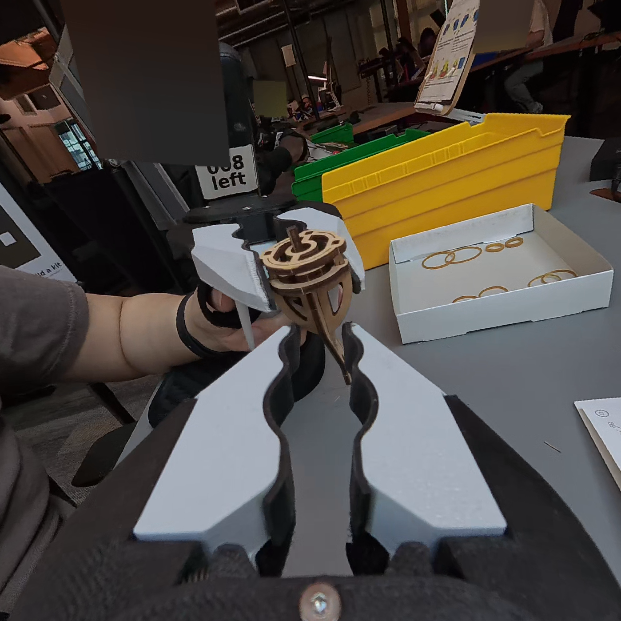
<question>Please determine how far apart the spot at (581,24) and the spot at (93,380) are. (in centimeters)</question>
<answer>approx. 551.1 cm</answer>
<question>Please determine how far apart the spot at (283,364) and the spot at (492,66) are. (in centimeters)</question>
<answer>approx. 460.7 cm</answer>
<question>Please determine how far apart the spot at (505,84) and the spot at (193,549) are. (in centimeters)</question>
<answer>approx. 452.1 cm</answer>
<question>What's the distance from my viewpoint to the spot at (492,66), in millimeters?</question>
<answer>approx. 3695 mm</answer>
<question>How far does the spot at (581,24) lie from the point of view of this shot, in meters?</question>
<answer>approx. 3.965 m</answer>
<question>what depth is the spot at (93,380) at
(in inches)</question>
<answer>approx. 16.7 in</answer>
